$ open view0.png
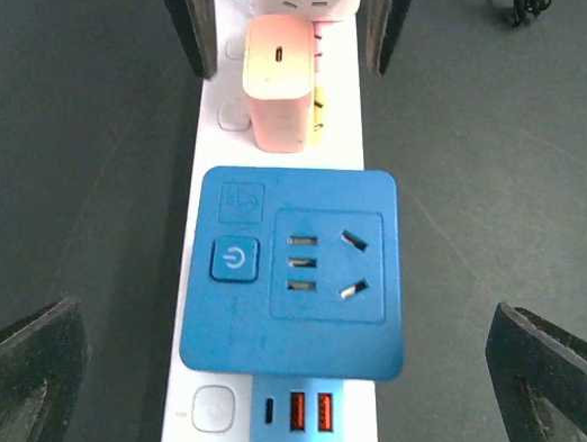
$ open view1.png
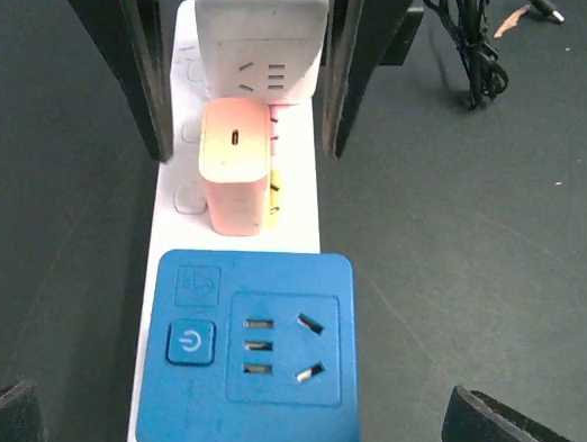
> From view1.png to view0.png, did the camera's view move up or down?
down
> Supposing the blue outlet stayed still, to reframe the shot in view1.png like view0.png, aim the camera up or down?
down
